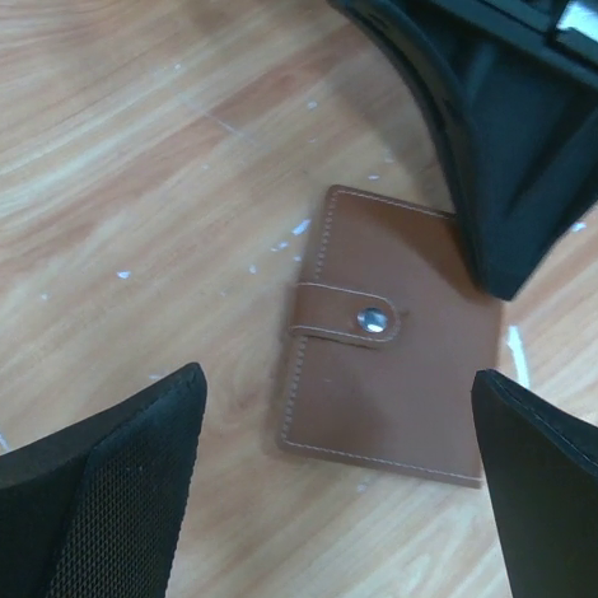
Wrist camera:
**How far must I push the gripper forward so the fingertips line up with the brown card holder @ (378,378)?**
3.3 cm

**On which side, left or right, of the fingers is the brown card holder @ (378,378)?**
Right

